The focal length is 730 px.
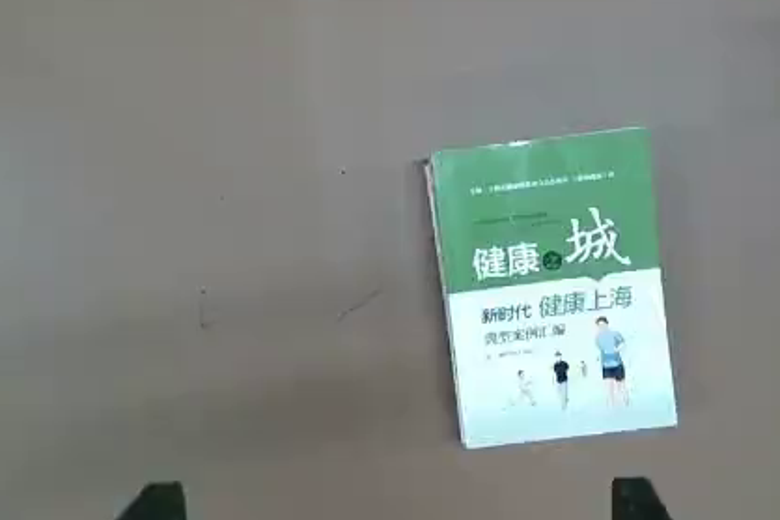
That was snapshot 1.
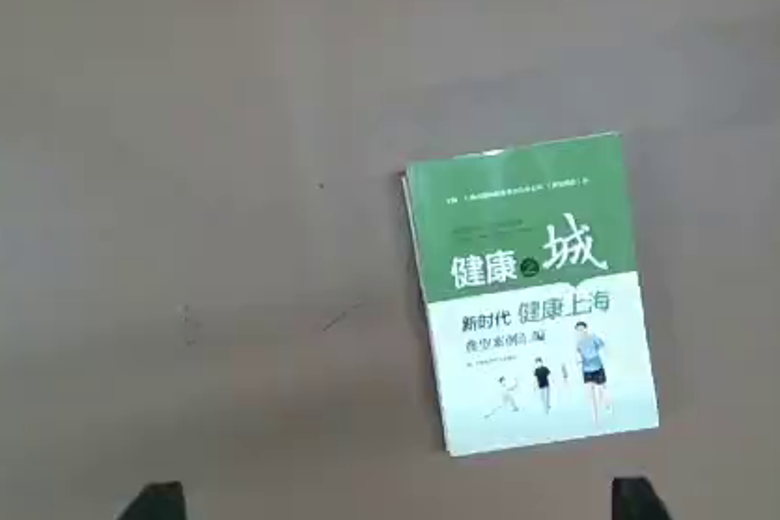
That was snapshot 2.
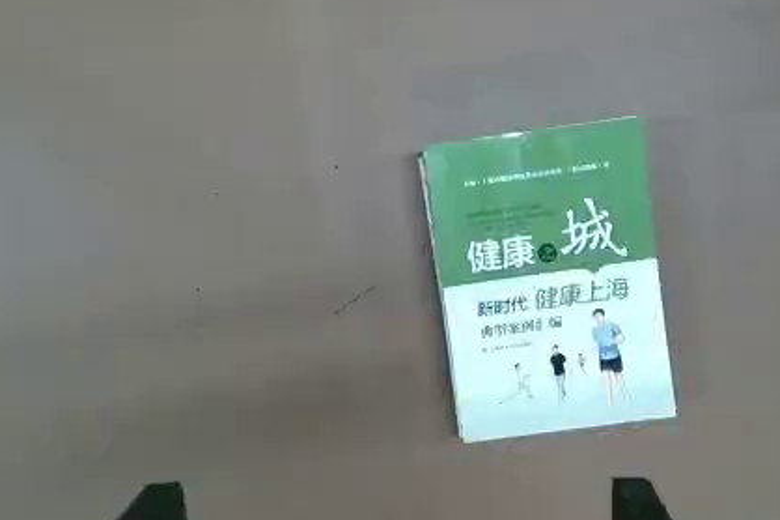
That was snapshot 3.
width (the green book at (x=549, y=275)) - 17.5 cm
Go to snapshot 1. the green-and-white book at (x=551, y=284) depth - 57.9 cm
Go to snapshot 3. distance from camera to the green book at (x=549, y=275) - 57.4 cm
